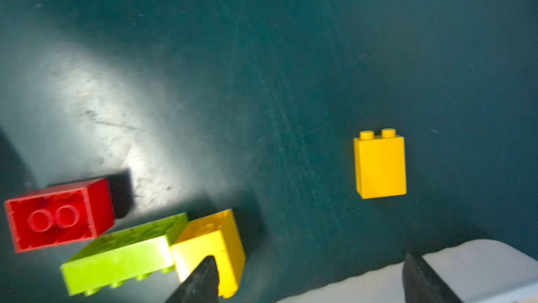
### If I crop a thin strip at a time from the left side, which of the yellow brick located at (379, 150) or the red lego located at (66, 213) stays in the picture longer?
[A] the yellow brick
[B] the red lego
[A]

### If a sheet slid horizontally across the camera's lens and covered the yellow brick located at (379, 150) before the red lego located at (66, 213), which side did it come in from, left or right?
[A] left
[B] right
[B]

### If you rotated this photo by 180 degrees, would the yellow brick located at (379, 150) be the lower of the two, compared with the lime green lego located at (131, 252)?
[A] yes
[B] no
[A]

